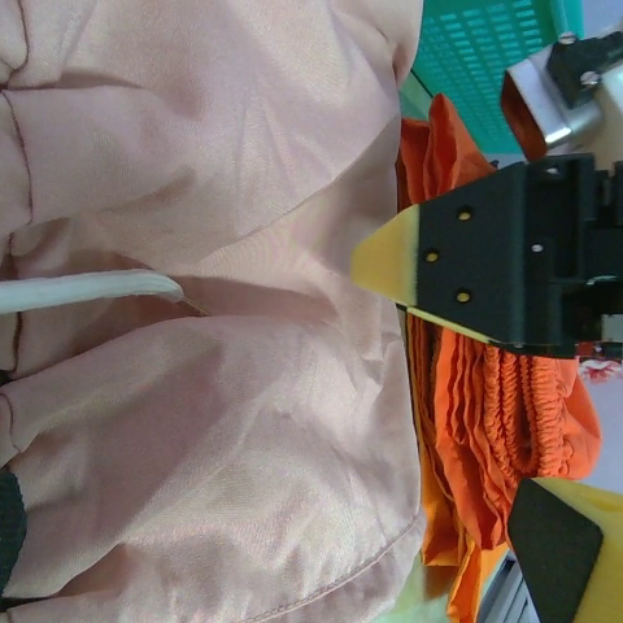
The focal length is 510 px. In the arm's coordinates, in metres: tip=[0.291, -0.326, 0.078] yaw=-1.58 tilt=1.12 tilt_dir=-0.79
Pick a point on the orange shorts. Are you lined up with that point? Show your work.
Orange shorts: at (491, 403)
Going straight down, the gripper lands at: (52, 449)
Gap right in the image ≈ 0.254 m
Gap up in the image ≈ 0.015 m
Image right, in the arm's axes = (cos(yaw), sin(yaw)) = (cos(-1.58), sin(-1.58)) = (-0.009, -1.000)
Image up, in the arm's axes = (-sin(yaw), cos(yaw)) = (1.000, -0.009)
Move = gap right × image right + gap up × image up = 0.254 × (-0.009, -1.000) + 0.015 × (1.000, -0.009) = (0.013, -0.254) m
New position = tip + move = (0.291, -0.326) + (0.013, -0.254) = (0.304, -0.580) m
Distance to move = √(0.013² + (-0.254)²) = 0.254 m
Lined up (within 0.02 m)? 0.254 ≥ 0.02, so no
